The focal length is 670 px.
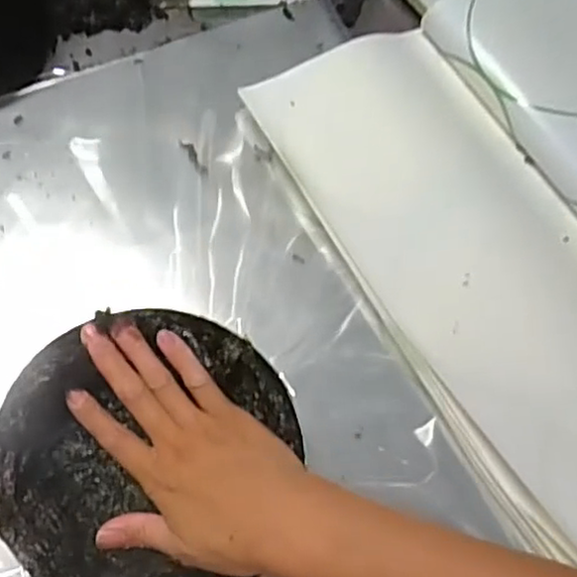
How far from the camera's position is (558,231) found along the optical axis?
55.3 cm

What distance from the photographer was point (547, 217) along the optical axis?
1.833 feet

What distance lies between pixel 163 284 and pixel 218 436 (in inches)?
5.53

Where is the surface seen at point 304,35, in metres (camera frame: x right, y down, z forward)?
(0.008, -0.214, 0.602)

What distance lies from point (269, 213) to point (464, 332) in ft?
0.55

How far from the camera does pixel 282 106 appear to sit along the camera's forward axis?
54.8 centimetres

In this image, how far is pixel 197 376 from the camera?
40.3 centimetres

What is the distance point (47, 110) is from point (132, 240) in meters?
0.14

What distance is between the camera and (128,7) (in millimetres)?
581

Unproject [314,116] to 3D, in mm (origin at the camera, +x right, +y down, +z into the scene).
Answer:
(16, -132, 546)

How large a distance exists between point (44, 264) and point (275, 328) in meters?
0.18

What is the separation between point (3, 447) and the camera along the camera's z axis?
36.6 cm

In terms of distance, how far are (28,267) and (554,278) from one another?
0.38 meters

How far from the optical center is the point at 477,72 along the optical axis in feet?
1.94

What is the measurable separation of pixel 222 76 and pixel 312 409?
277 mm

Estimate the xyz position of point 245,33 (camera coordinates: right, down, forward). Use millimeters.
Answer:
(-42, -216, 593)

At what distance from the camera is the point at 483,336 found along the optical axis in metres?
0.49

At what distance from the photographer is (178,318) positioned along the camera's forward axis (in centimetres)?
41.9
